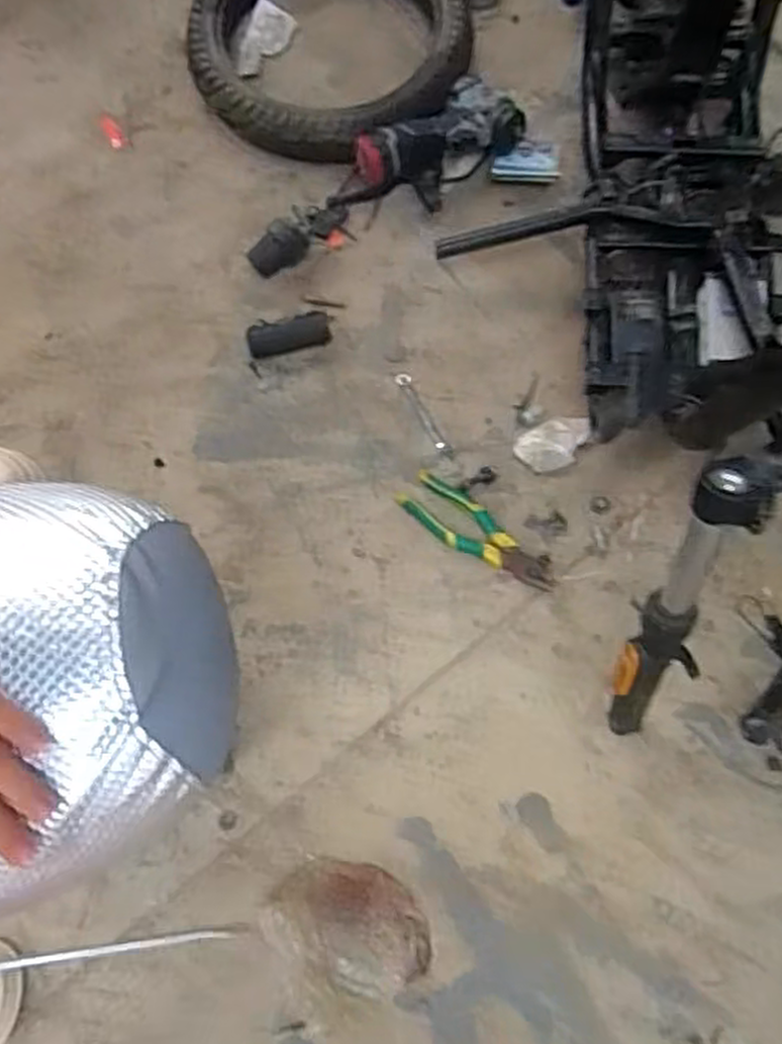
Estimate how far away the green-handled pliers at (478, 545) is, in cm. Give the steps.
Edges: (418, 478), (552, 586)
Real span across the line of sight ≈ 19.0 cm
Span in pixels = sqrt((552 - 418)^2 + (586 - 478)^2) = 172 px
Focal length ≈ 770 px
Distance = focal length * real span / span in pixels = 770 * 19.0 / 172 = 85.1 cm
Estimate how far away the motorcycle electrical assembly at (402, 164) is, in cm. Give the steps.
Edges: (247, 258), (519, 107)
Real span across the line of sight ≈ 38.7 cm
Span in pixels = sqrt((519 - 247)^2 + (258 - 107)^2) = 311 px
Distance = focal length * real span / span in pixels = 770 * 38.7 / 311 = 95.8 cm
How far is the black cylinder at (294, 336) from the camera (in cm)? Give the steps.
Edges: (246, 345), (331, 326)
Real span across the line of sight ≈ 10.4 cm
Span in pixels = sqrt((331 - 246)^2 + (345 - 326)^2) = 87 px
Distance = focal length * real span / span in pixels = 770 * 10.4 / 87 = 92.0 cm
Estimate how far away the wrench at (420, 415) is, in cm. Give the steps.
Edges: (399, 373), (448, 459)
Real span across the line of sight ≈ 11.6 cm
Span in pixels = sqrt((448 - 399)^2 + (459 - 373)^2) = 99 px
Distance = focal length * real span / span in pixels = 770 * 11.6 / 99 = 90.2 cm
